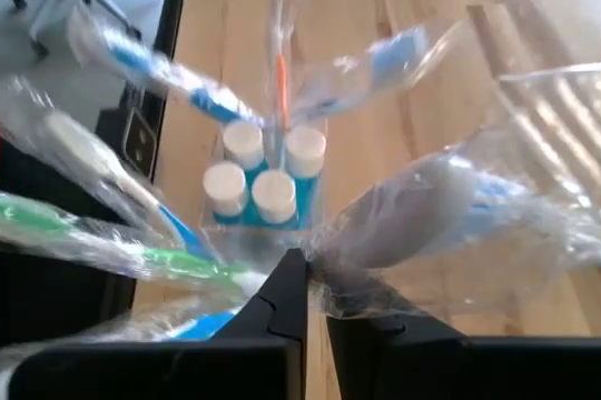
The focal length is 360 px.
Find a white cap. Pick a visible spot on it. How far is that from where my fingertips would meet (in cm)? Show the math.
Where the fingertips would meet: pixel (319, 261), depth ≈ 10.9 cm
White cap: pixel (273, 187), depth ≈ 18.5 cm
Ahead = object depth - fingertip depth = 18.5 - 10.9 = 7.6 cm
Right of the fingertips ≈ -1.6 cm
Down from the fingertips ≈ -2.5 cm
Total distance = √(ahead² + right² + down²) = √(7.6² + (-1.6)² + (-2.5)²) = 8.2 cm
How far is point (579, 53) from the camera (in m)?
0.36
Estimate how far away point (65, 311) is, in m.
0.29
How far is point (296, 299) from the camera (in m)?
0.07
